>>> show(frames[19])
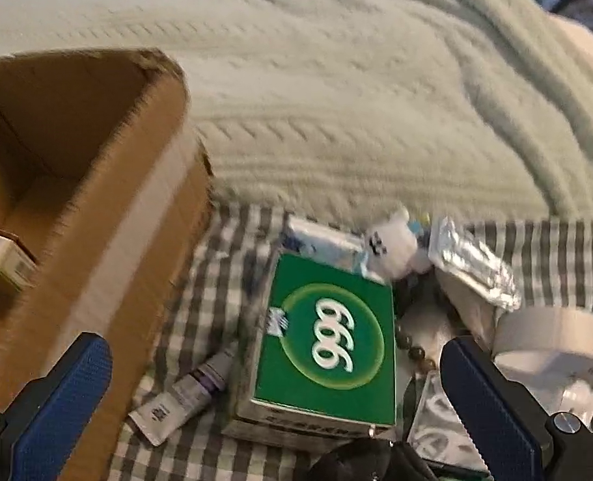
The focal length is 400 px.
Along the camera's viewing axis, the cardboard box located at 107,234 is 18 cm out.
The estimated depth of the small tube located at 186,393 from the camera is 24 cm.
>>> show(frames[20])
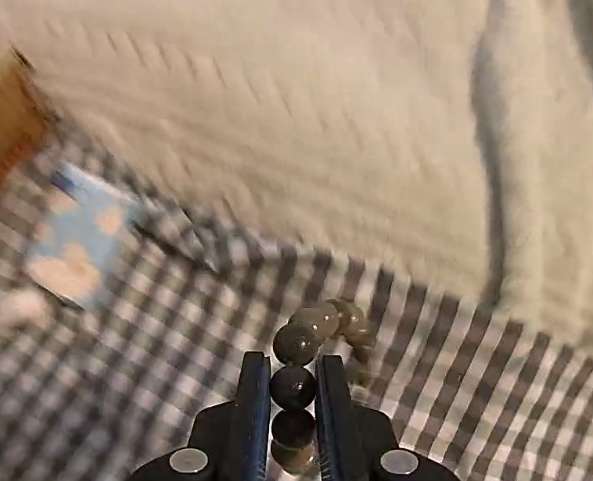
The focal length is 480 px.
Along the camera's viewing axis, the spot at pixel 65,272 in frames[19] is 15 cm out.
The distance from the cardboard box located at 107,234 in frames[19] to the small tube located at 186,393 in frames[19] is 13 cm.
